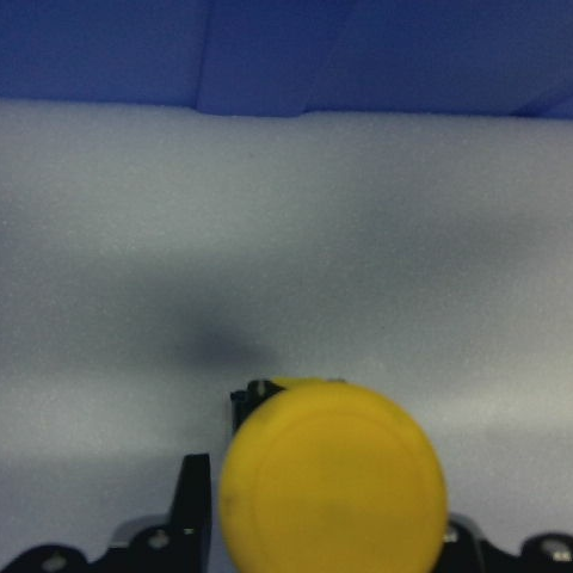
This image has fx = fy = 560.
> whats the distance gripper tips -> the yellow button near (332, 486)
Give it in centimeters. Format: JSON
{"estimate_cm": 5.4}
